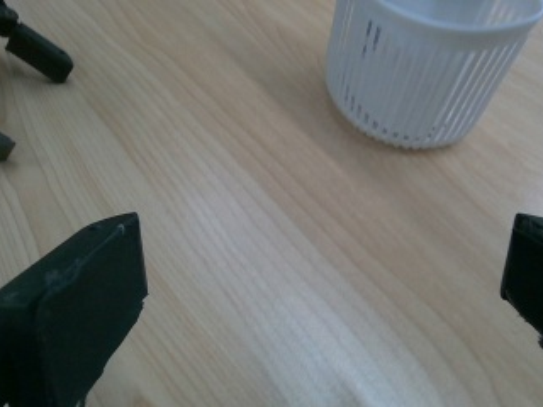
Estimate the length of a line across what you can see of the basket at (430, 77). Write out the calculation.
True span ≈ 11.1 cm
Edges: (326, 74), (504, 74)
Span in the image = 504 − 326 = 178 px
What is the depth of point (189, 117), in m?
0.26
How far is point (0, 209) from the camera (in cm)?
20.9
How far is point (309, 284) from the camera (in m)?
0.19
